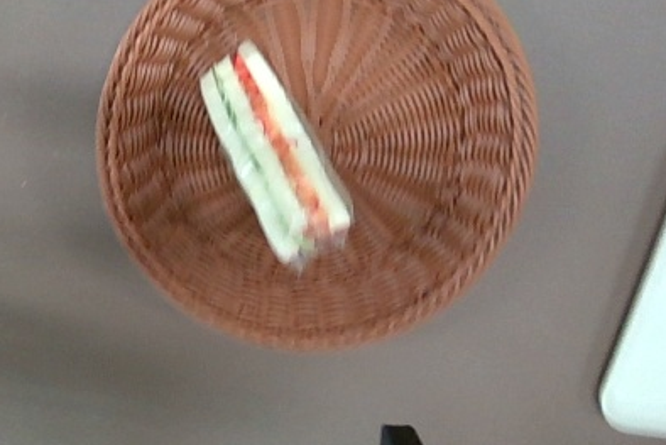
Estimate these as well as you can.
Which is more compact in actual size, the sandwich or the basket located at (440, 31)?
(1) the basket
(2) the sandwich
=> 2
With respect to the picture, does the basket located at (440, 31) head down or up to reach the sandwich?
(1) up
(2) down
=> 2
On the image's horizontal axis, does the sandwich fall left or right of the basket located at (440, 31)?
(1) right
(2) left
=> 2
